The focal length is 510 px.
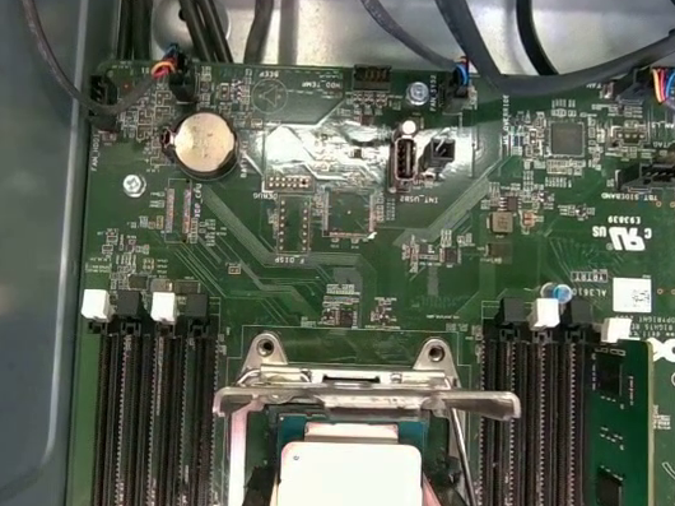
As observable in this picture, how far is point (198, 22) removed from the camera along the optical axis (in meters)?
0.188

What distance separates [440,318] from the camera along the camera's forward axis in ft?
0.555

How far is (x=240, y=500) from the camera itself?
157mm

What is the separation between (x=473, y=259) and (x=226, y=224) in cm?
8.4

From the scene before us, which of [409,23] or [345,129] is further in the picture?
[409,23]

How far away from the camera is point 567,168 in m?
0.177

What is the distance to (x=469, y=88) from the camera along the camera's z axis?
0.586 feet

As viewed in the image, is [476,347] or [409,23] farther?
[409,23]

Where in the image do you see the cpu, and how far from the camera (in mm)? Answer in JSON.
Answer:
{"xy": [347, 500], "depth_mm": 148}

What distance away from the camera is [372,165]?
17.4 centimetres

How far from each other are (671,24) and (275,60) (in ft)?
0.499

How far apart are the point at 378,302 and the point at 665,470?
0.111 metres

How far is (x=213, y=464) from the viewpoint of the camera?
0.519 feet

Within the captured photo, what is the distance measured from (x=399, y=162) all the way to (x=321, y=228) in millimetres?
33

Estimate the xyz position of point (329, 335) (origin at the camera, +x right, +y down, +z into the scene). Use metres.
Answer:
(-0.003, 0.028, 0.167)

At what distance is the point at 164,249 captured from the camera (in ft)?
0.549

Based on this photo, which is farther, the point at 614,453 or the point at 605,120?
the point at 605,120

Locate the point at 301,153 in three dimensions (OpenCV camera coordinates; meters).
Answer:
(-0.012, -0.034, 0.173)
